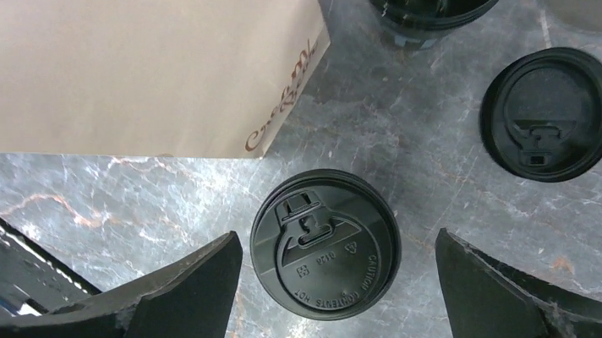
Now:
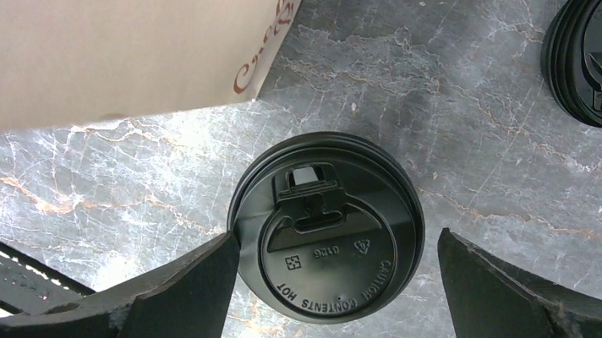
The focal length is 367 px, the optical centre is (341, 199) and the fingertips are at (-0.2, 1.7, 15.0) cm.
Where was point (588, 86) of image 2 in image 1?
[513, 145]
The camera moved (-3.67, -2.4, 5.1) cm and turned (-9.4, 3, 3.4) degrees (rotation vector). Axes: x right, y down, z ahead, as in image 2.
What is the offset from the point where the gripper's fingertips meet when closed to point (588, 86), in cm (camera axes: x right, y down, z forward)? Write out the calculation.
In image 1: (513, 145)
Lens distortion: small
With the camera's turn undone = (513, 145) rotated by (9.4, -3, -3.4) degrees = (491, 74)
Shift in x = 491 - 588 = -97 px
Pixels from centre = 491 - 341 = 150 px
Depth = (focal length × move right - pixels from centre × move ahead) / shift = (367 × (-3.67) - 150 × 5.1) / (-97) = (-1346.89 - 765) / (-97) = -2111.89 / (-97) = 21.8 cm
Right of the camera ≈ 14.8 cm
Down from the camera ≈ -6.8 cm
From the fingertips = (right, down, depth) - fingertips = (14.8, -6.8, 21.8) - (-0.2, 1.7, 15.0) = (15.0, -8.5, 6.8) cm
Between the fingers? no
